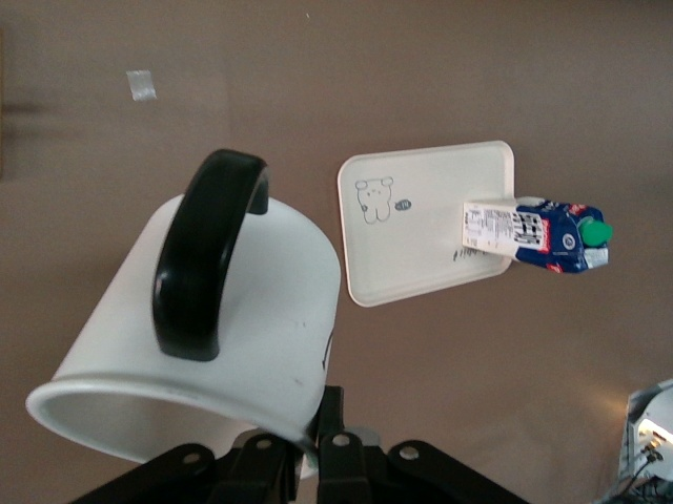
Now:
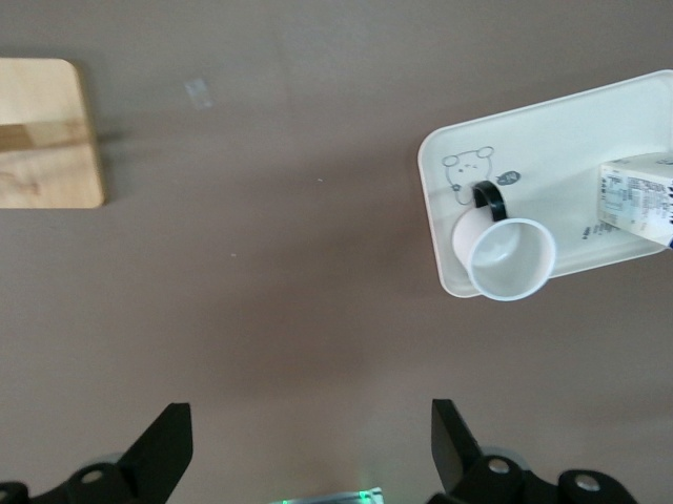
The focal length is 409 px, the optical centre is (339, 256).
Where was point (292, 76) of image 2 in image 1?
[236, 89]
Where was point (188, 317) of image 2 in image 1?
[81, 324]
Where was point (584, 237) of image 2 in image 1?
[453, 259]
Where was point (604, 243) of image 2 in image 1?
[466, 264]
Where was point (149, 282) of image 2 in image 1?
[37, 280]
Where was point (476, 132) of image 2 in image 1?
[381, 164]
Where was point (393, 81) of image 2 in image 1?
[321, 111]
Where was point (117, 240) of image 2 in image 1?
[2, 227]
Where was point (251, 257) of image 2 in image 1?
hidden
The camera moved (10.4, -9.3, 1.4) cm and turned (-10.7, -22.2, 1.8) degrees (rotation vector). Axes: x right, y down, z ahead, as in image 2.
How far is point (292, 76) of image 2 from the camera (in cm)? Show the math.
In image 1: (236, 89)
Lens distortion: small
Without the rotation = (236, 89) rotated by (10.7, 22.2, -1.8) degrees = (388, -2)
Parallax in x = 388 - 292 = 96 px
Pixels from centre = 388 - 339 = 49 px
Depth = (focal length * move right - pixels from centre * move ahead) / parallax = (409 * 10.4 - 49 * 1.4) / 96 = (4253.6 - 68.6) / 96 = 4185 / 96 = 43.6 cm
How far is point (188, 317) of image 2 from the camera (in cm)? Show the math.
In image 1: (81, 324)
Lens distortion: small
Without the rotation = (81, 324) rotated by (10.7, 22.2, -1.8) degrees = (269, 247)
Parallax in x = 269 - 188 = 81 px
Pixels from centre = 269 - 339 = -70 px
Depth = (focal length * move right - pixels from centre * move ahead) / parallax = (409 * 10.4 - (-70) * 1.4) / 81 = (4253.6 - (-98)) / 81 = 4351.6 / 81 = 53.7 cm
